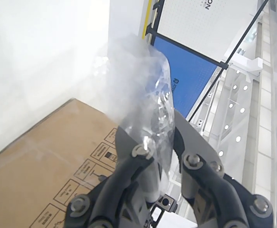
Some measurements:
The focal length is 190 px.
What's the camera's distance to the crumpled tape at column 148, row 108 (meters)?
about 0.110 m
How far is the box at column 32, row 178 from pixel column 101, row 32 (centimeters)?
about 27.2 cm
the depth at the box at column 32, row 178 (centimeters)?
about 27.2 cm
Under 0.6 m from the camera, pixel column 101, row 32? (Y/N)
Y
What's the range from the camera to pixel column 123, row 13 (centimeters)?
about 170.9 cm
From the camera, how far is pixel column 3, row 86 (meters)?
about 0.242 m
